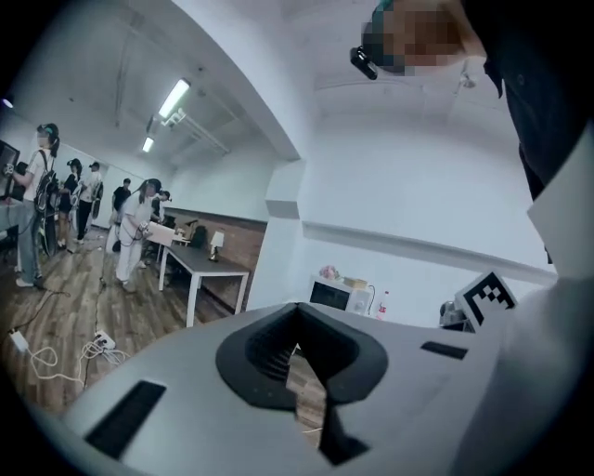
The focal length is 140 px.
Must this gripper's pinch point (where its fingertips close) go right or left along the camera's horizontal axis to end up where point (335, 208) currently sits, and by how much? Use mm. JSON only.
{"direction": "right", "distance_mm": 397}

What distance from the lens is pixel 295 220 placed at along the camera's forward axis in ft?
4.890

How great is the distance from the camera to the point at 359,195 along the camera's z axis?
1.261 m

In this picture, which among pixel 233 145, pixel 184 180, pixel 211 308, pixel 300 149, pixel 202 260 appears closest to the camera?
pixel 300 149

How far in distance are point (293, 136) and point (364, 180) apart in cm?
83.2

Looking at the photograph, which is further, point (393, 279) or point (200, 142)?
point (200, 142)

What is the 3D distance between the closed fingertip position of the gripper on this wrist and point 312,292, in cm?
96.6

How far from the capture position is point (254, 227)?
2.002 metres

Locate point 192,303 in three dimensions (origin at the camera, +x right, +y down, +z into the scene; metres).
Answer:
(-1.034, 0.680, 1.161)

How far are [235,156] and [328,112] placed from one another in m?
1.892

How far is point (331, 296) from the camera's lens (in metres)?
0.902

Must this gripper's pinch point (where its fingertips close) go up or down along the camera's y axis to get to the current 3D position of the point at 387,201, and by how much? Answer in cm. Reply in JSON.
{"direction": "up", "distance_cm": 38.0}

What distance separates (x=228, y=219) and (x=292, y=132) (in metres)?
1.749

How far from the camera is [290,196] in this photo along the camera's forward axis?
1.387 metres

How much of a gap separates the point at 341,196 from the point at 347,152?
0.566 meters

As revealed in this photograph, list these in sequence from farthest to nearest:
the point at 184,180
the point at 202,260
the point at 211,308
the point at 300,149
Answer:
the point at 184,180
the point at 211,308
the point at 202,260
the point at 300,149

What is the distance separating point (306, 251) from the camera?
5.082 feet

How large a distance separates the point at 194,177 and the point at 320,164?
141.50 inches

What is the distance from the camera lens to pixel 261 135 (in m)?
2.297

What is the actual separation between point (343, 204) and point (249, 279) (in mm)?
1541

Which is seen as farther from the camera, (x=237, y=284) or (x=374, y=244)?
(x=237, y=284)

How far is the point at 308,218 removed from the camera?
1454mm

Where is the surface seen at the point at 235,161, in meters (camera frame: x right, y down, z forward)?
(-1.155, -1.467, 2.428)

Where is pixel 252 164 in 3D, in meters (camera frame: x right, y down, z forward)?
(-0.701, -1.219, 2.159)

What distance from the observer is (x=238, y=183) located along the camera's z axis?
86.38 inches

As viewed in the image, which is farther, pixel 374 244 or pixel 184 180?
pixel 184 180

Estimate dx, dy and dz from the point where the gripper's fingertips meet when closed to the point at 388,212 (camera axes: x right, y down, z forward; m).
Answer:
(0.838, -0.271, 1.011)
